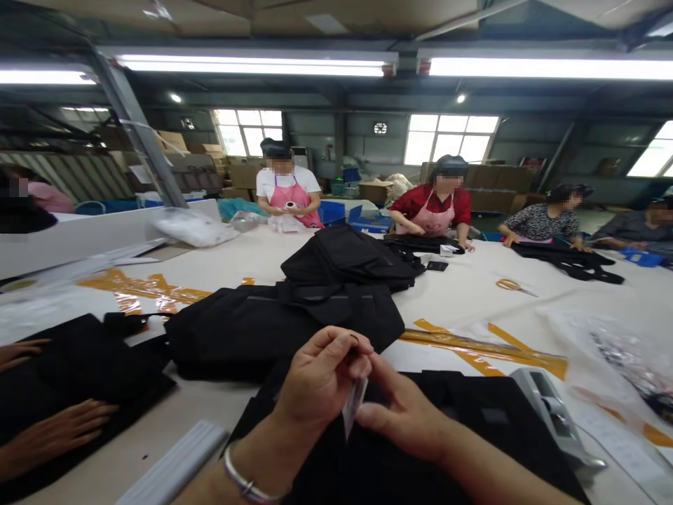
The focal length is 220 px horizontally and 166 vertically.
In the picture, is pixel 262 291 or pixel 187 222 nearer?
pixel 262 291

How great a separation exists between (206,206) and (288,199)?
561 millimetres

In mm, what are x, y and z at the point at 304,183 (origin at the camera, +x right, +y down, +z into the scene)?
(-211, -678, 1678)

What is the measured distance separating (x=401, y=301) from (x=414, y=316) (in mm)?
116

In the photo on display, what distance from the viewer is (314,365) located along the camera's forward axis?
0.229 meters

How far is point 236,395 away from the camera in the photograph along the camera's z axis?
0.527 metres

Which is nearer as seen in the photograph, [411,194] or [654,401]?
[654,401]

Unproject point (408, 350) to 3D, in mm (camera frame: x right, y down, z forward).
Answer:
(220, 390, 619)

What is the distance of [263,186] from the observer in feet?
5.786

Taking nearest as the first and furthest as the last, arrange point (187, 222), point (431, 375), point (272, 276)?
point (431, 375) → point (272, 276) → point (187, 222)

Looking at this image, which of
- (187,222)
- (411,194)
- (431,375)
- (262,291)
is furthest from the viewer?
(187,222)

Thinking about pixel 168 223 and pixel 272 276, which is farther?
pixel 168 223

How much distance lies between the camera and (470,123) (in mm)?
6322

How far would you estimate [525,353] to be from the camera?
589 mm

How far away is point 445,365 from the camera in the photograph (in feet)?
1.870

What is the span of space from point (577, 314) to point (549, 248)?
1028mm

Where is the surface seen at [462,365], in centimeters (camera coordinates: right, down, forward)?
(36.5, 43.4, 56.6)

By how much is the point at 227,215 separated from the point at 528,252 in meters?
3.890

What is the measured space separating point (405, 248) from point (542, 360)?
0.890 m

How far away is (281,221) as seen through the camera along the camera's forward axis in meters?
1.760

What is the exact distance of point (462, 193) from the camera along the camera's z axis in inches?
49.55

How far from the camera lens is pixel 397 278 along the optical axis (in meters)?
0.836

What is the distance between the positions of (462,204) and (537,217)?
0.898 meters
